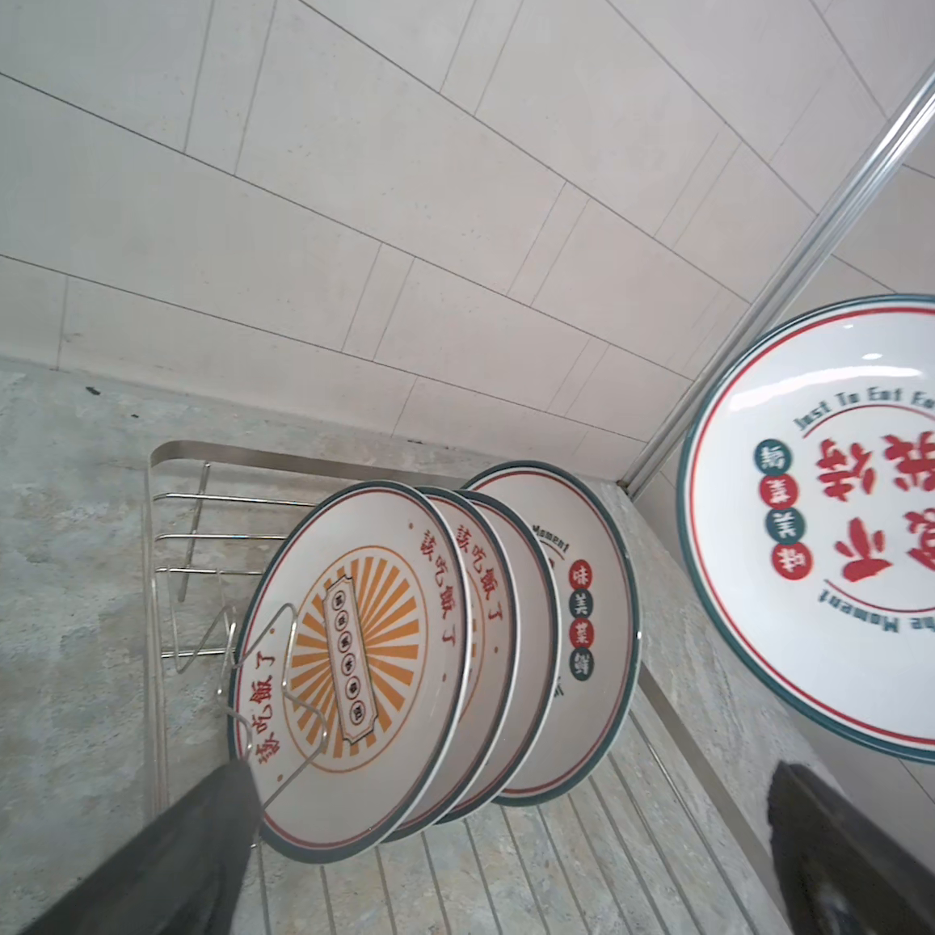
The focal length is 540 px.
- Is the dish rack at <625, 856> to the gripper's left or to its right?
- For the dish rack at <625, 856>, it's right.
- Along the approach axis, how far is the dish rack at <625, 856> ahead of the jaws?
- About 0.171 metres, forward only.
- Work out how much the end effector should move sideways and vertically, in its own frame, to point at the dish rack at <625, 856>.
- The gripper should go 0.082 metres right and 0.320 metres down.
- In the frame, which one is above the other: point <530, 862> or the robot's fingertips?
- The robot's fingertips appear above point <530, 862> in the frame.
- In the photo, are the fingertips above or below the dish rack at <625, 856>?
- The fingertips appear above the dish rack at <625, 856> in the photo.
